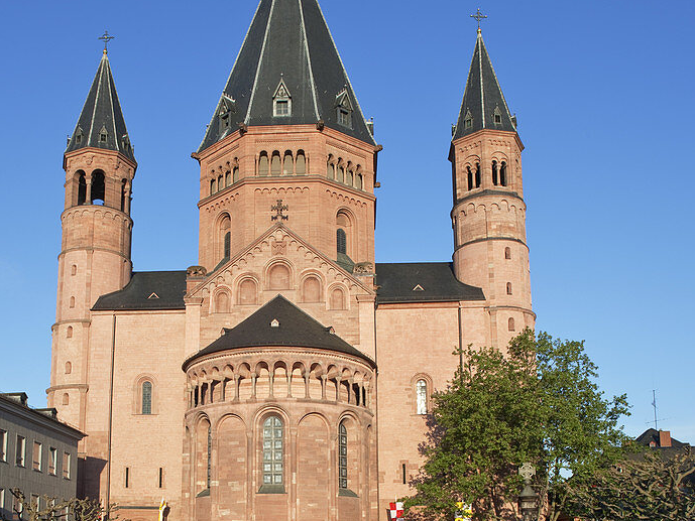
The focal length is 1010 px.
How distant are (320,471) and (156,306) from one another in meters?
16.7

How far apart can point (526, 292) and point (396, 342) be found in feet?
28.4

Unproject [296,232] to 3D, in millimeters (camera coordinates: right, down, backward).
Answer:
(-3210, -1763, -62990)

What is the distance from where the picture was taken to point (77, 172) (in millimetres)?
66489

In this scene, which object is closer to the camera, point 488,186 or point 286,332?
point 286,332

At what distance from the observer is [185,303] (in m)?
61.1

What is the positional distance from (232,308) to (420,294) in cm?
1130

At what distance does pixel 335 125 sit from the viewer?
66205 millimetres

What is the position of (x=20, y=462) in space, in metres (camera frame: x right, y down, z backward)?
(-14.82, 9.15, -45.44)

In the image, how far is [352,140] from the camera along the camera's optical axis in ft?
219

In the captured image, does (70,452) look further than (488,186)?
No

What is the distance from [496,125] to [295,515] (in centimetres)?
2897

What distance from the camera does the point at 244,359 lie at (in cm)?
5218

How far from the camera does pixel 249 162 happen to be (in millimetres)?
64279

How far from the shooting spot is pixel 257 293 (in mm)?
59976

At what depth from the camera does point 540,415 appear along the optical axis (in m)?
48.7

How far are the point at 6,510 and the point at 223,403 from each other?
42.5 feet

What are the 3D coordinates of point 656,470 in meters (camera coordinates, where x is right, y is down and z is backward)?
(12.37, 8.41, -41.56)

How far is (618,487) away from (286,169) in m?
31.1

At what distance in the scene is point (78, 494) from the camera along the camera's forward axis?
58777mm

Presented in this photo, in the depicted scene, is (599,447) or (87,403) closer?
(599,447)
